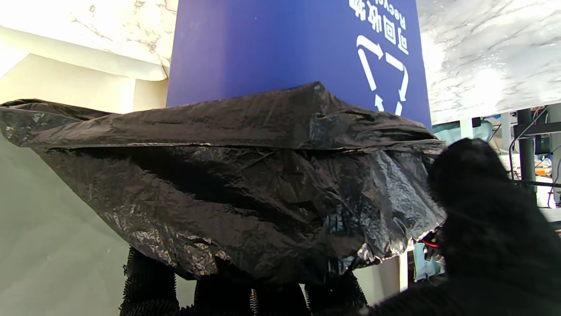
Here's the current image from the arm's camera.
Input: How far off is the spot at (458, 52) from whoever took this picture?
Output: 39 centimetres
Input: How far off is the spot at (15, 246) from whoever took this picture?
Output: 40 centimetres
Input: How far off is the spot at (451, 62) from whoever took this picture?
Output: 43 centimetres
Input: How far off is the spot at (539, 85) from whoever took this picture?
Output: 52 centimetres
Input: How far off is the spot at (456, 104) from whoever took this picture?
Output: 65 centimetres
Input: How far off is the spot at (460, 98) from whoever took this picture?
Output: 60 centimetres
Input: How far away from the viewer does the spot at (100, 262) sit?
Output: 48 centimetres
